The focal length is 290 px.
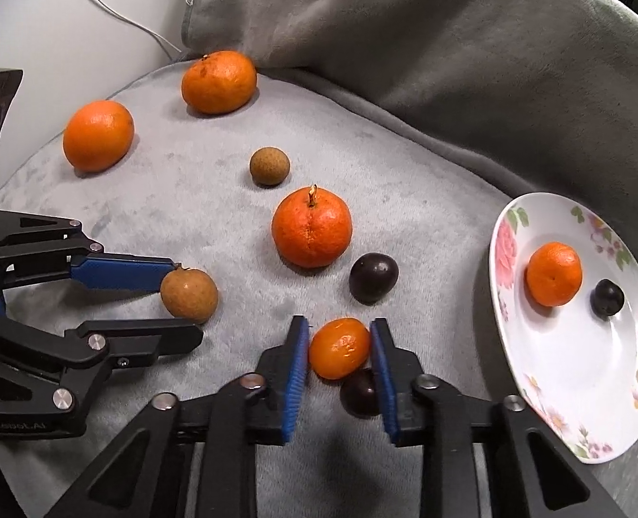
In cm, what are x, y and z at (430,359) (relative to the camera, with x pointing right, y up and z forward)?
(5.3, -4.9, 12.7)

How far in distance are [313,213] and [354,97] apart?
0.176 meters

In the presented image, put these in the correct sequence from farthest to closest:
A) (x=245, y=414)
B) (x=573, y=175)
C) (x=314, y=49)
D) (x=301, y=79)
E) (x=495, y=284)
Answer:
1. (x=301, y=79)
2. (x=314, y=49)
3. (x=573, y=175)
4. (x=495, y=284)
5. (x=245, y=414)

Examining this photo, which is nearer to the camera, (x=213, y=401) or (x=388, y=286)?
(x=213, y=401)

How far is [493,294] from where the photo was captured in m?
0.111

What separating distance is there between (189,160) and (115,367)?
16.4 centimetres

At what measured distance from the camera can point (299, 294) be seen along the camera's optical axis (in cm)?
14.4

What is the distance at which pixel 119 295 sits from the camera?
137mm

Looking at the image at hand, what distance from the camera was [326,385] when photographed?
0.120 m

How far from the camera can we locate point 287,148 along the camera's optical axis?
0.206 meters

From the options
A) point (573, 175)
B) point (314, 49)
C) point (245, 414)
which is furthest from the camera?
point (314, 49)

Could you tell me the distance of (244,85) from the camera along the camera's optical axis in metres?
0.221

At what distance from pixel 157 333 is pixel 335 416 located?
8.2cm

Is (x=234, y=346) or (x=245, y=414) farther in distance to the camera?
(x=234, y=346)

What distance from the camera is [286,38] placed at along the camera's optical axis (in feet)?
0.725

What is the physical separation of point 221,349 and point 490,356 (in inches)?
5.29

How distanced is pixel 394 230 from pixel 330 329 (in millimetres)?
78

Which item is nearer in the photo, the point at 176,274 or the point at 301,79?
the point at 176,274

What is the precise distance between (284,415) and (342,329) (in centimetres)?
5.2

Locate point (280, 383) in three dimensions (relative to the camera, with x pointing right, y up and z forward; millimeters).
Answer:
(-12, -37, 80)

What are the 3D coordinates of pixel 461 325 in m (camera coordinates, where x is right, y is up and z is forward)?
(0.074, -0.035, 0.136)

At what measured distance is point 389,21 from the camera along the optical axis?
16.7 cm

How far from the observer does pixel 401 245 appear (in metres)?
0.162
